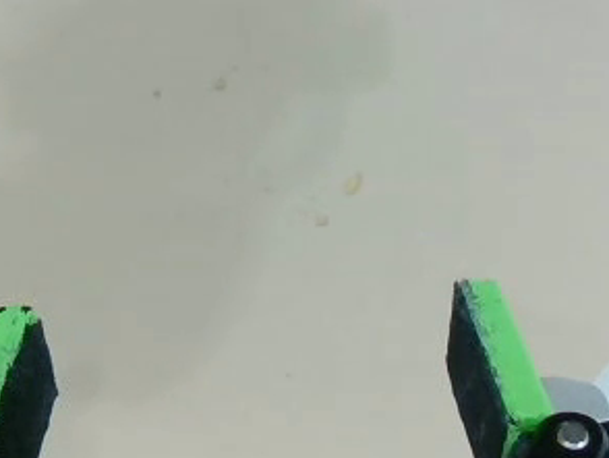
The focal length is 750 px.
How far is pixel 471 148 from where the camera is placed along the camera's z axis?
0.35 meters

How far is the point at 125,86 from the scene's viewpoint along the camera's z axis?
295mm

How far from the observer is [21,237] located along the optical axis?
1.035 ft

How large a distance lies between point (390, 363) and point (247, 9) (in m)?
0.20

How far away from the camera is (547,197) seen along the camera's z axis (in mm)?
371

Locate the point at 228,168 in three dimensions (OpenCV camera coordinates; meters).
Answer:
(-0.033, -0.026, 0.323)

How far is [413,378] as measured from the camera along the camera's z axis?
0.41 meters

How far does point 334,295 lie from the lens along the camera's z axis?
1.205 ft

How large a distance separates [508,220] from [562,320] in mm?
84

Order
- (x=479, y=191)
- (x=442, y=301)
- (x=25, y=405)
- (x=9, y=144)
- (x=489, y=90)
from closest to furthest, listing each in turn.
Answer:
1. (x=25, y=405)
2. (x=9, y=144)
3. (x=489, y=90)
4. (x=479, y=191)
5. (x=442, y=301)

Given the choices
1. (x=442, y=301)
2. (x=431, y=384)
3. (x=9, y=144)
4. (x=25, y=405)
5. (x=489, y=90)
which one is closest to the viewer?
(x=25, y=405)

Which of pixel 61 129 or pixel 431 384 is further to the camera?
pixel 431 384

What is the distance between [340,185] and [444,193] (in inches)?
2.08

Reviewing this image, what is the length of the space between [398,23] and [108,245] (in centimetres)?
16.0

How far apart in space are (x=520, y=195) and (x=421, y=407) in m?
0.14

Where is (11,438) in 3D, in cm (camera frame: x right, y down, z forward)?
(-4.6, 3.5, 11.2)

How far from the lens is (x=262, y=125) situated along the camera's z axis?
31.7 centimetres

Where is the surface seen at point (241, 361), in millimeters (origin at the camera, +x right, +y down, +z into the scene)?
(-31, 67, 373)

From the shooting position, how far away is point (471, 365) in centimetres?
12.1

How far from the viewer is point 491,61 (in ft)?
1.08

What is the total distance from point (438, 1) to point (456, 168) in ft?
0.27

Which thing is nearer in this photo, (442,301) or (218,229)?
(218,229)
